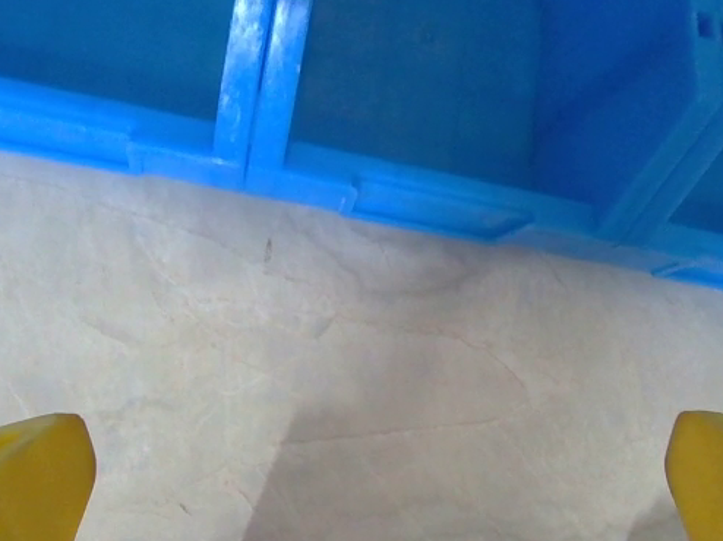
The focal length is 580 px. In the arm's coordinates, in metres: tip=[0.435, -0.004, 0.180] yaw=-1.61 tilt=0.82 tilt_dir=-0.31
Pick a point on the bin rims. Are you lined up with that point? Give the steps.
Bin rims: pixel (265, 65)
Spot straight below the gripper: (272, 433)
Error right in the picture ≈ -0.017 m
Error up in the picture ≈ 0.113 m
Picture right, in the arm's axes = (cos(yaw), sin(yaw)) = (cos(-1.61), sin(-1.61)) = (-0.039, -0.999)
Picture up, in the arm's axes = (-sin(yaw), cos(yaw)) = (0.999, -0.039)
Move = error right · picture right + error up · picture up = -0.017 · (-0.039, -0.999) + 0.113 · (0.999, -0.039) = (0.114, 0.013) m
Goal = tip + move = (0.435, -0.004) + (0.114, 0.013) = (0.549, 0.009) m
Length of the move = √(0.114² + 0.013²) = 0.115 m
Lined up (within 0.02 m)? 0.115 ≥ 0.02, so no
